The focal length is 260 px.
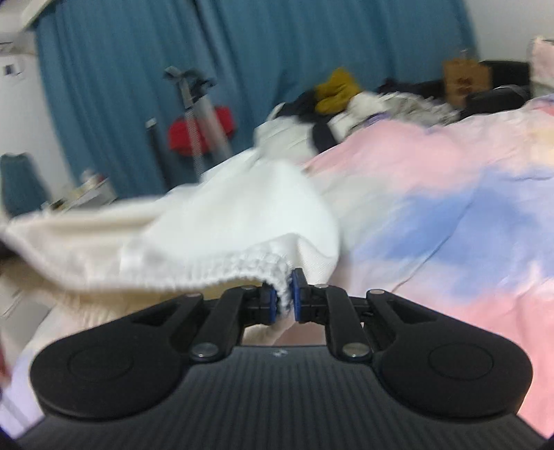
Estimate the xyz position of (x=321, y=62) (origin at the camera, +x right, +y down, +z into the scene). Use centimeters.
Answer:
(23.5, -93.4, 134.5)

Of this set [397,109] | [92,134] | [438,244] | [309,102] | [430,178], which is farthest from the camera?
[92,134]

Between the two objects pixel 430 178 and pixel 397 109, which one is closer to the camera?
pixel 430 178

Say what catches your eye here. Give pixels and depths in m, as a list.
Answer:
- pink bed [433, 180]: 0.342 m

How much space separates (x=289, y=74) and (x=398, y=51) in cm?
74.9

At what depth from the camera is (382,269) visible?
0.268m

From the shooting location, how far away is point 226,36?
1.249 m

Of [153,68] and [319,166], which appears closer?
[319,166]

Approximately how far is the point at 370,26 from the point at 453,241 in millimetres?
1617

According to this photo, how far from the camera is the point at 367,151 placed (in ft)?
1.518

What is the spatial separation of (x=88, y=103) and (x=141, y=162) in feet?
2.198

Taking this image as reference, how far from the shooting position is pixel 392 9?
1148 millimetres

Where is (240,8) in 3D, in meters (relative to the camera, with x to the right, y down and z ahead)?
(-0.252, -1.255, 1.155)

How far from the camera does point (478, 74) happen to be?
1.021 metres

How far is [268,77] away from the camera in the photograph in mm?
1373

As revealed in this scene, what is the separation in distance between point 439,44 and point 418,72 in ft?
1.053

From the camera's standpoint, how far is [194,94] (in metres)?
1.180

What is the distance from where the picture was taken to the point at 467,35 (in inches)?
45.99
